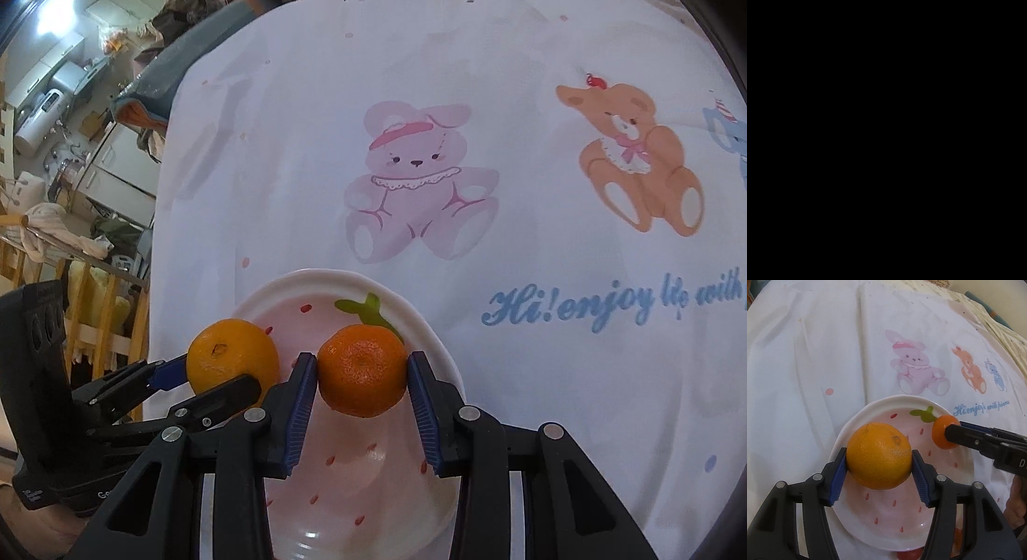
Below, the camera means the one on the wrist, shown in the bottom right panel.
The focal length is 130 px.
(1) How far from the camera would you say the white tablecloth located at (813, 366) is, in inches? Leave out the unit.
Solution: 6.1
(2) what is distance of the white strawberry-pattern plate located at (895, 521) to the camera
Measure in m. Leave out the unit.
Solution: 0.128
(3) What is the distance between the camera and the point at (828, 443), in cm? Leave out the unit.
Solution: 13.3
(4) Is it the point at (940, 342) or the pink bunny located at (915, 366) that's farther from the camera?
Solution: point at (940, 342)
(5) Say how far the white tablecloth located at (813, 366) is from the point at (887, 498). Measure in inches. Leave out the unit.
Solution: 7.9
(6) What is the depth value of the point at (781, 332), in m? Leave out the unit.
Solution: 0.137
